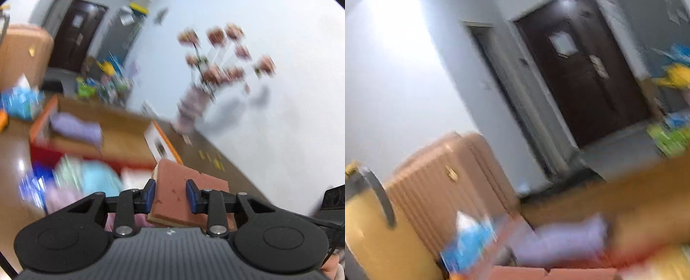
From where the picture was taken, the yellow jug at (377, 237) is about 26.2 inches away.
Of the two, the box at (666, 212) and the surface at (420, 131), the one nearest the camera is the box at (666, 212).
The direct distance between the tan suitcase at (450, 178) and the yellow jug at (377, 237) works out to 7.7 inches.
